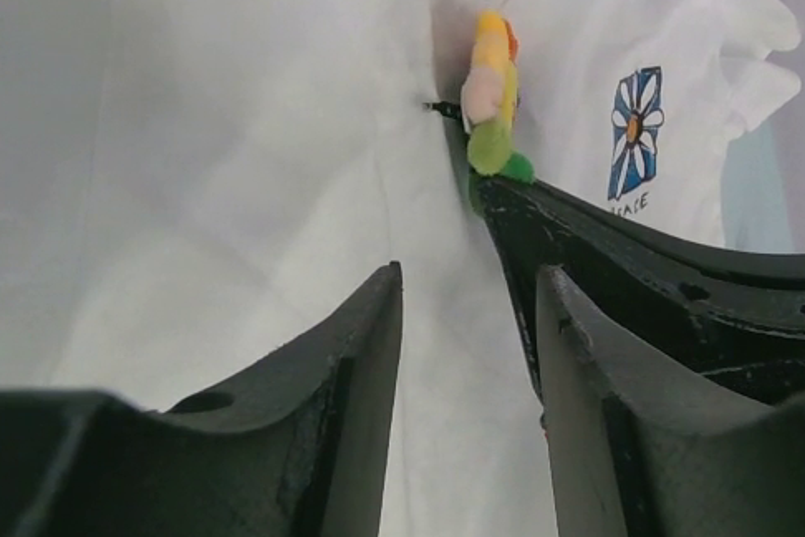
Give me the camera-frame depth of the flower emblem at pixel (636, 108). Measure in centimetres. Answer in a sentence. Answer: From the lens, the flower emblem at pixel (636, 108) is about 37.9 centimetres away.
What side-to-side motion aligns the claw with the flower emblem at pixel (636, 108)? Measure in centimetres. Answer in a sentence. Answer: The lateral move that lines the hand up with the flower emblem at pixel (636, 108) is 9.8 centimetres to the right.
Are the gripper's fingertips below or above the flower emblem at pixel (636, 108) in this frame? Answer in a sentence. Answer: In the frame, the gripper's fingertips are below the flower emblem at pixel (636, 108).
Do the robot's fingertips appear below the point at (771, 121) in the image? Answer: Yes.
